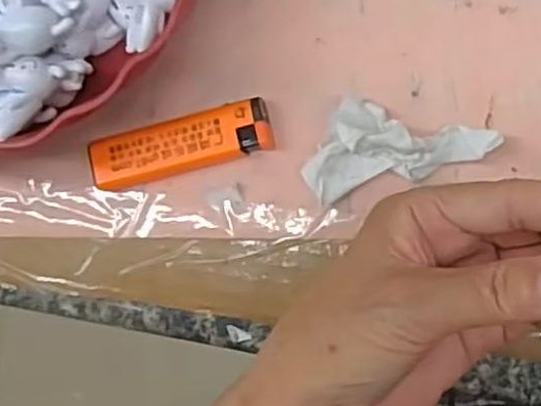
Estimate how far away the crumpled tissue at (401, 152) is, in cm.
28.8
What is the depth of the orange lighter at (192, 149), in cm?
30.4
